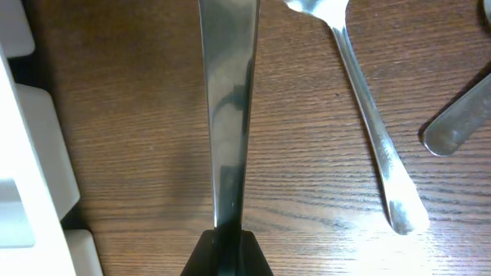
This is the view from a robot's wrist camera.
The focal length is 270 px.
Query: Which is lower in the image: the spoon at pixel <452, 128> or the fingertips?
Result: The fingertips.
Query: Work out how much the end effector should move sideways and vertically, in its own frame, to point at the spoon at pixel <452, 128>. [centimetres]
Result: 11.5 cm right / 2.4 cm up.
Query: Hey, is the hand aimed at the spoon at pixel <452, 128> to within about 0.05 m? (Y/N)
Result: N.
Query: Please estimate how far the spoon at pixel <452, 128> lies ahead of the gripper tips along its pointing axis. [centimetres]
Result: 5.5 cm.
